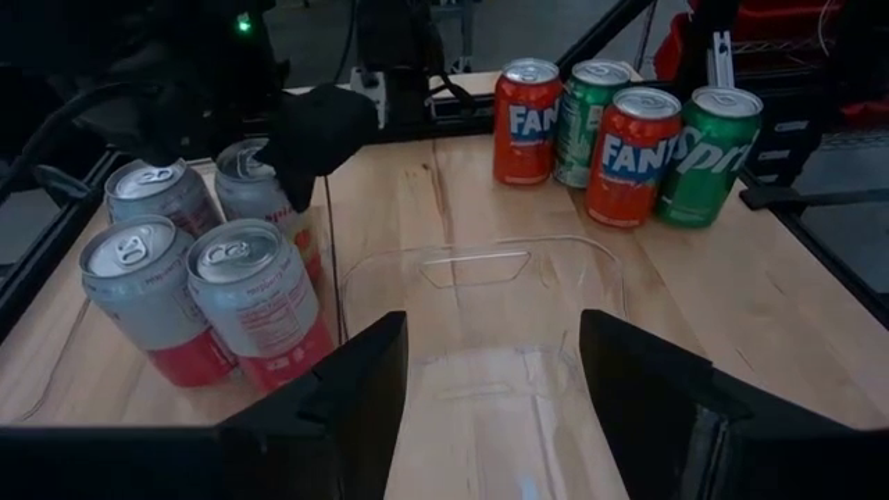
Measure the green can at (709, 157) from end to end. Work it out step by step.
Physical span ≈ 12.6 cm
Edges: (689, 226), (730, 89)
Apparent span = √((730 - 689)² + (226 - 89)²) = 143 px
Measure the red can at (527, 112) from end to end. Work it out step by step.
Physical span ≈ 12.6 cm
Edges: (526, 184), (529, 59)
Apparent span = √((529 - 526)² + (184 - 59)²) = 125 px
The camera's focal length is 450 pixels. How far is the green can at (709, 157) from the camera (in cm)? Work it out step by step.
Depth = focal length · physical span / apparent span = 450 · 12.6 / 143 = 39.7 cm
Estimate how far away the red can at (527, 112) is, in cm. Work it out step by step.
Depth = focal length · physical span / apparent span = 450 · 12.6 / 125 = 45.4 cm
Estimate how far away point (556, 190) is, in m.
0.495
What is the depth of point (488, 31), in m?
2.642
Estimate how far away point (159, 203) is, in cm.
30.3
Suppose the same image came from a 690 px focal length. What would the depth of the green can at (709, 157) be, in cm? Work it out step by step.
Depth = focal length · physical span / apparent span = 690 · 12.6 / 143 = 60.8 cm
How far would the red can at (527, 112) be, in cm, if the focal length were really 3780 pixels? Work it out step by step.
Depth = focal length · physical span / apparent span = 3780 · 12.6 / 125 = 381.0 cm
